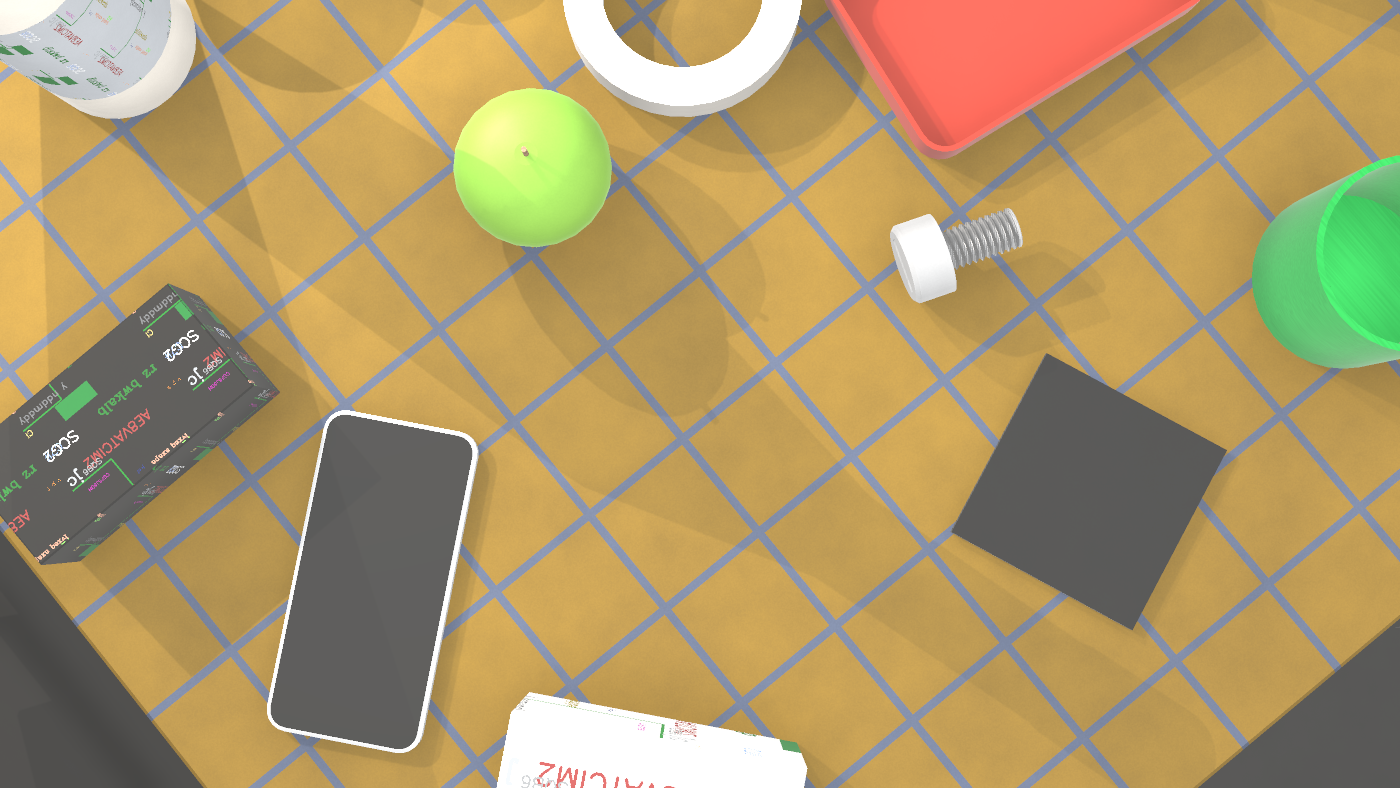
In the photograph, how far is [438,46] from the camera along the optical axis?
33.28 inches

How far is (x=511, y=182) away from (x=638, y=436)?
13.8 centimetres

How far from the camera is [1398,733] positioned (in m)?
1.480

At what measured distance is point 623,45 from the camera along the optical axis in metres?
0.821

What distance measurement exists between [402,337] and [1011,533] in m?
0.301

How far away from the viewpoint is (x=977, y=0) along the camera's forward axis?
844mm

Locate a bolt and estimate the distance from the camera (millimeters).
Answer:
(948, 250), 801 millimeters

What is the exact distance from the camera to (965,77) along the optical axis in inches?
33.13

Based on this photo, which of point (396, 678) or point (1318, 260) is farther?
point (396, 678)

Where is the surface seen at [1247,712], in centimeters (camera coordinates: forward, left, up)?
(82.6, -25.6, -14.9)

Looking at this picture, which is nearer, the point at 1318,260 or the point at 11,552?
the point at 1318,260

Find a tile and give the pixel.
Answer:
(1088, 491)

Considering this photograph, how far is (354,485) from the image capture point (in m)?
0.824

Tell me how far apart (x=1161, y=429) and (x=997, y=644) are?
127mm

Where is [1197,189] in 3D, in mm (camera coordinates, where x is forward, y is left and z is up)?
(841, -237, 97)

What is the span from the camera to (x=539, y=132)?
0.777m

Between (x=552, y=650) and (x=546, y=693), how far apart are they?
20 mm

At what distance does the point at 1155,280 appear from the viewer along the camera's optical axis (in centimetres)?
83.9
